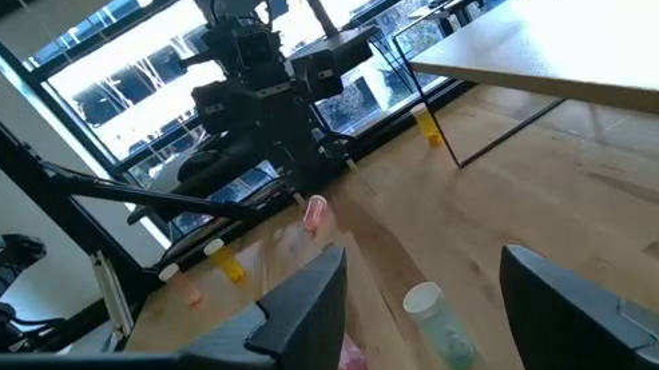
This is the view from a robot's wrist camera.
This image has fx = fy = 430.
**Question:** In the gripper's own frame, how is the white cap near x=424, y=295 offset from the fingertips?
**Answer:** right 1.1 cm, down 11.1 cm, forward 14.7 cm

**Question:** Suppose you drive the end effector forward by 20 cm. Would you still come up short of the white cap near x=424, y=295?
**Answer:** no

